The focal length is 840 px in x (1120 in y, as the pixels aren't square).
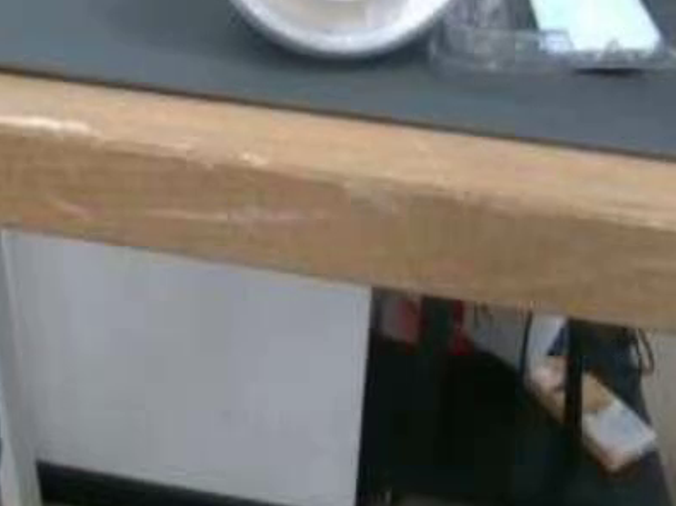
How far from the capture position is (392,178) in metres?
0.199

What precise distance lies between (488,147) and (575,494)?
3.295 feet

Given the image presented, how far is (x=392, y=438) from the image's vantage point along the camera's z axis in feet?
3.876

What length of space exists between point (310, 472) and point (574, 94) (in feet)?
2.855

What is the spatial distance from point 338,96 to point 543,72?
0.060 m

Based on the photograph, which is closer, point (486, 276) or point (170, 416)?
point (486, 276)

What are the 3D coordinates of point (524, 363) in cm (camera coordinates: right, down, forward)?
(28.0, 12.7, 128.8)

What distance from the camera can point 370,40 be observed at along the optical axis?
235 millimetres

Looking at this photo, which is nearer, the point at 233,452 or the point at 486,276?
the point at 486,276

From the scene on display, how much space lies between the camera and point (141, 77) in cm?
22.7

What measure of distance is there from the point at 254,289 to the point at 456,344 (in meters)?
0.451

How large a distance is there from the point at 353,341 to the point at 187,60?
76.7cm

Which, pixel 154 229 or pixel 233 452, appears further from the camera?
pixel 233 452

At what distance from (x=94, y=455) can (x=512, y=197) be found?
0.980m

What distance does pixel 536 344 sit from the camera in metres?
1.288

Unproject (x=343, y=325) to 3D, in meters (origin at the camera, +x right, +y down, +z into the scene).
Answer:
(0.004, 0.066, 0.987)

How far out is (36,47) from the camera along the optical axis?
0.780 ft

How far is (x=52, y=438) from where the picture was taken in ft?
3.528

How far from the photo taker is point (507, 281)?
7.94 inches

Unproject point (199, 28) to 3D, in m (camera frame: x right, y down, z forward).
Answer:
(-0.043, -0.051, 0.257)

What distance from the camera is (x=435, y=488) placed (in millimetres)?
1130
